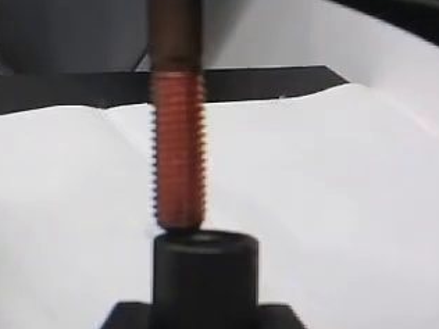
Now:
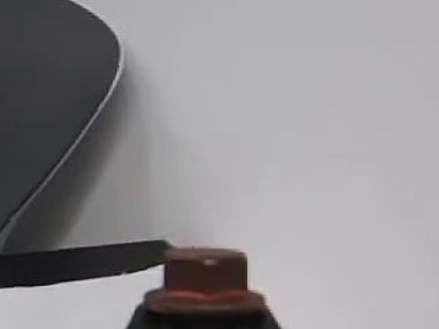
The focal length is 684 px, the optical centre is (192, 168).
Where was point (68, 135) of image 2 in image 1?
out of view
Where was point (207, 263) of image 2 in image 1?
moved
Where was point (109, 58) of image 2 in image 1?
out of view
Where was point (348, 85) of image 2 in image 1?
out of view
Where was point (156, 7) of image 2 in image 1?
out of view
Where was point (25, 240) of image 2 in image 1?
hidden
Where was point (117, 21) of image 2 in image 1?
out of view
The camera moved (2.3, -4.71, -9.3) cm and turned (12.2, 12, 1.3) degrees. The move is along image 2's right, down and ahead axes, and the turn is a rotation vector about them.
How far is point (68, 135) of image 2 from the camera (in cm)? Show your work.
Match in image 1: out of view, so can't triangulate
Depth by eye ≈ 95.5 cm
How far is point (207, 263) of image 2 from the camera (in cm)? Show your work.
Match in image 1: it moved, so can't triangulate
Depth by eye ≈ 11.0 cm
